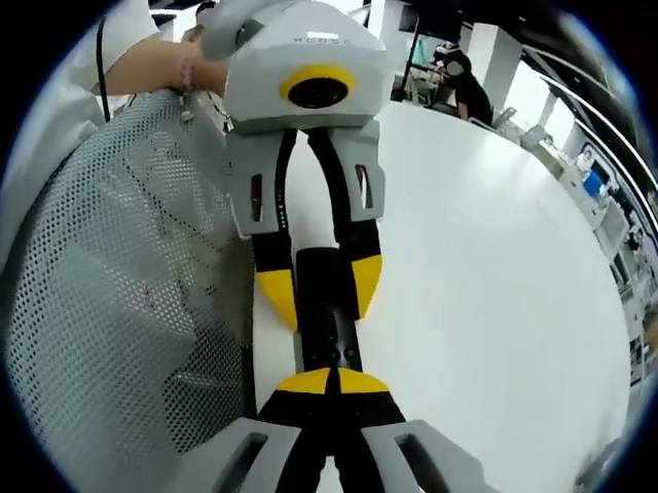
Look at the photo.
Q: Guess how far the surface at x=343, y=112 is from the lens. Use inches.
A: 3.4 inches
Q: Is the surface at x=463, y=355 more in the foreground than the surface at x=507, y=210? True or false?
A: True
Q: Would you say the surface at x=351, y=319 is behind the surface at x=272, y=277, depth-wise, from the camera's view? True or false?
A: True
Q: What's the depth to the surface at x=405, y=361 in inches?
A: 5.5 inches
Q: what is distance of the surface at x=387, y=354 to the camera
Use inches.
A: 5.6 inches
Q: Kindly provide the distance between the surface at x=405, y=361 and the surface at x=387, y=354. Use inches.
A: 0.6 inches
